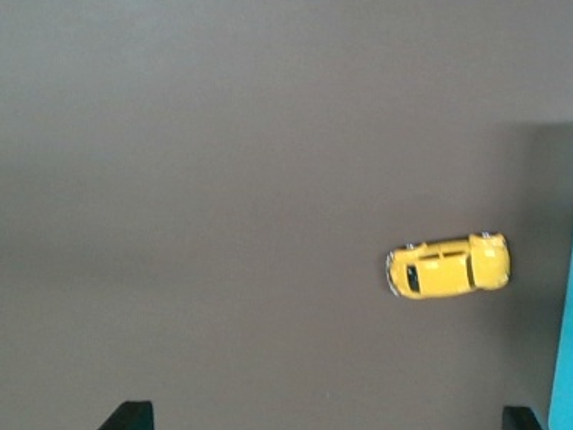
> Going by the picture, should the yellow beetle car be shifted left or right to make it less off-centre?
1. right 2. left
2. left
> Which way should the camera pan to push the yellow beetle car out of the frame as quickly as possible: right or left?
1. left 2. right
1. left
